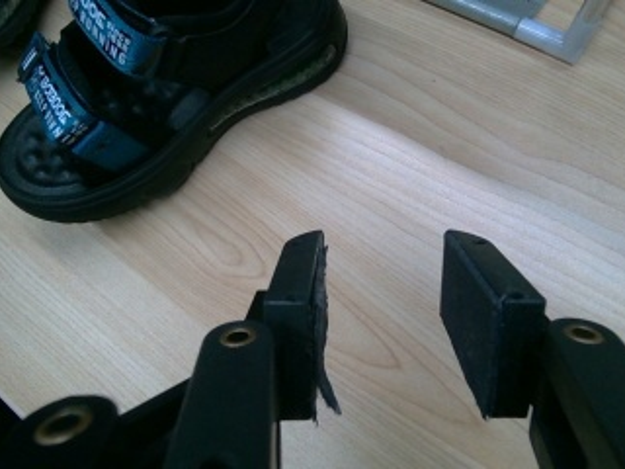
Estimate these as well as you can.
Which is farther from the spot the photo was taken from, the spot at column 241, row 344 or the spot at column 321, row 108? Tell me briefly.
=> The farther one is the spot at column 321, row 108.
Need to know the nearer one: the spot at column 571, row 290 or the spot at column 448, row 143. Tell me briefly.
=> The nearer one is the spot at column 571, row 290.
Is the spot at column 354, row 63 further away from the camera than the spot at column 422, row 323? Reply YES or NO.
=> YES
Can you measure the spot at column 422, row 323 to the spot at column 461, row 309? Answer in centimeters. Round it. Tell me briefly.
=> Close to 11 cm.
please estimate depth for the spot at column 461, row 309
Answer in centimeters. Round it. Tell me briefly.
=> Roughly 9 cm.
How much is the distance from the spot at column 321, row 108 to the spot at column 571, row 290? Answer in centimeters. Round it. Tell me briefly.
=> About 15 cm apart.
